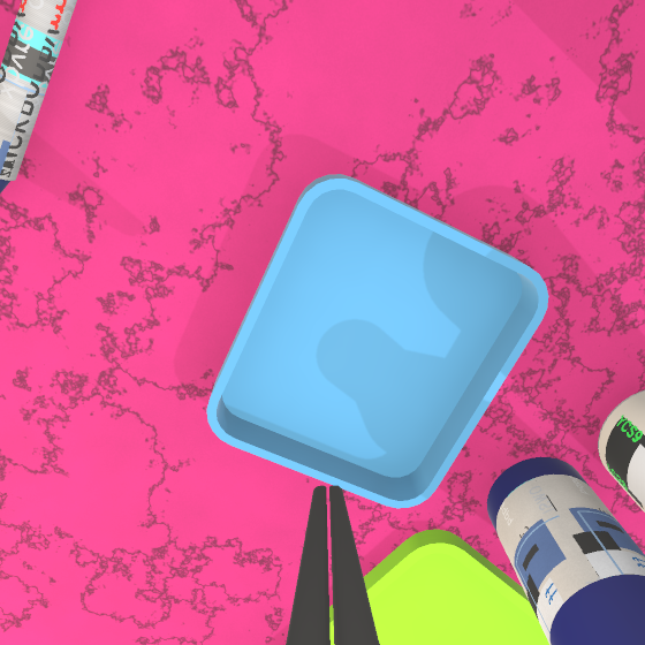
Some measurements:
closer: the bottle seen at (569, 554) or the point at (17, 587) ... the bottle seen at (569, 554)
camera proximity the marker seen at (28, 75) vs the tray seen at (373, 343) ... the marker
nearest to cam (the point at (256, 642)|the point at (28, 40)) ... the point at (28, 40)
